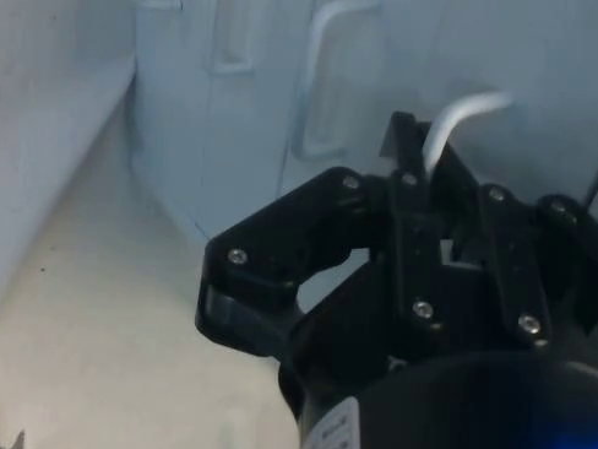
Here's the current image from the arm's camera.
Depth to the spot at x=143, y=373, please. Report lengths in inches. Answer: Approximately 26.8 in.
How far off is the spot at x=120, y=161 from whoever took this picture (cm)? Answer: Approximately 52.4 cm.
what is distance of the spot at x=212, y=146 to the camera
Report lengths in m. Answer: Approximately 0.424 m.
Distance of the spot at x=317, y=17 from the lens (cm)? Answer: Approximately 27.6 cm.
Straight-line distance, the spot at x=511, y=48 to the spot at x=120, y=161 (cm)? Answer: Approximately 34.7 cm.
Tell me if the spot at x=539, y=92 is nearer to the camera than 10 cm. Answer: No.
